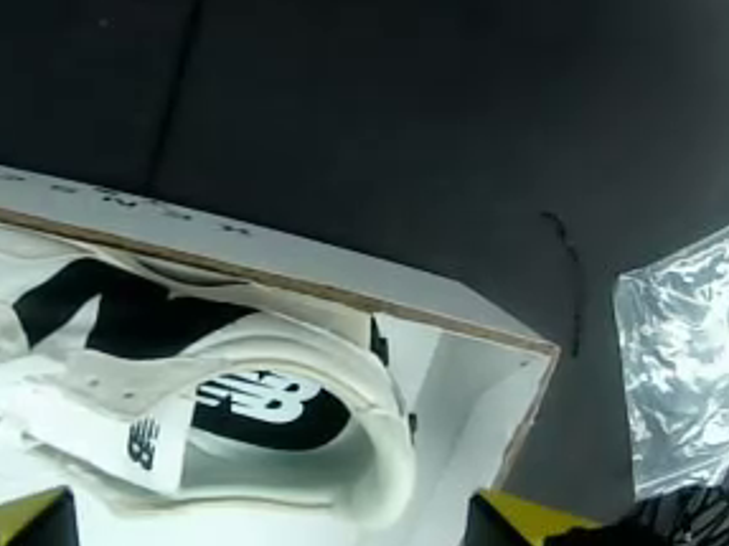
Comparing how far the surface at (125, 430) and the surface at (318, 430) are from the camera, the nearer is the surface at (125, 430).
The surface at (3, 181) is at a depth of 19.3 centimetres.
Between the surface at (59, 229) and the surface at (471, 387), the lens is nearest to the surface at (59, 229).
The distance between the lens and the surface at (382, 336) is 29.9 centimetres.
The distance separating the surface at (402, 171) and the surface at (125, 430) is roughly 19.3 centimetres.
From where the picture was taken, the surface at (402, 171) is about 28.9 centimetres away.
